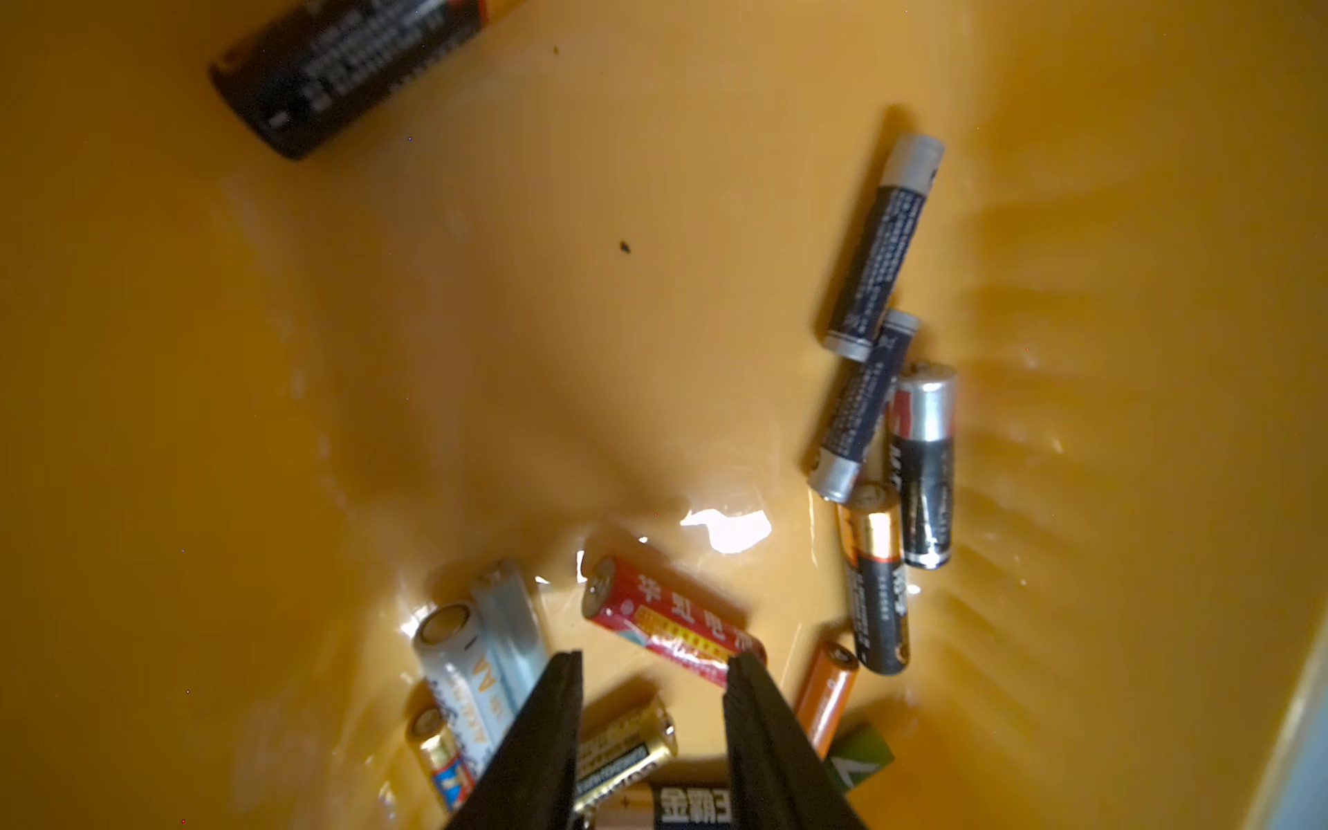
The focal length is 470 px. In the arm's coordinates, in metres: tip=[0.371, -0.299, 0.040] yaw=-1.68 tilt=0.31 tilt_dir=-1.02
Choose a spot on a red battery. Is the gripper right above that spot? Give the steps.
Red battery: at (669, 624)
Spot straight below the gripper: (649, 639)
Offset right in the image ~ 0.005 m
Offset up in the image ~ 0.002 m
Image right, in the arm's axes = (cos(yaw), sin(yaw)) = (cos(-1.68), sin(-1.68)) = (-0.109, -0.994)
Image up, in the arm's axes = (-sin(yaw), cos(yaw)) = (0.994, -0.109)
Move = offset right * image right + offset up * image up = 0.005 * (-0.109, -0.994) + 0.002 * (0.994, -0.109) = (0.001, -0.005) m
Goal = tip + move = (0.371, -0.299) + (0.001, -0.005) = (0.372, -0.304) m
Length of the move = sqrt(0.001**2 + (-0.005)**2) = 0.005 m
Lined up (within 0.02 m)? 0.005 < 0.02, so yes
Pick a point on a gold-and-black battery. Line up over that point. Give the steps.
Gold-and-black battery: at (629, 735)
Spot straight below the gripper: (649, 639)
Offset right in the image ~ -0.005 m
Offset up in the image ~ -0.029 m
Image right, in the arm's axes = (cos(yaw), sin(yaw)) = (cos(-1.68), sin(-1.68)) = (-0.109, -0.994)
Image up, in the arm's axes = (-sin(yaw), cos(yaw)) = (0.994, -0.109)
Move = offset right * image right + offset up * image up = -0.005 * (-0.109, -0.994) + (-0.029) * (0.994, -0.109) = (-0.028, 0.008) m
Goal = tip + move = (0.371, -0.299) + (-0.028, 0.008) = (0.343, -0.291) m
Length of the move = sqrt((-0.028)**2 + 0.008**2) = 0.029 m
Lined up to begin with (within 0.02 m)? 0.029 >= 0.02, so no
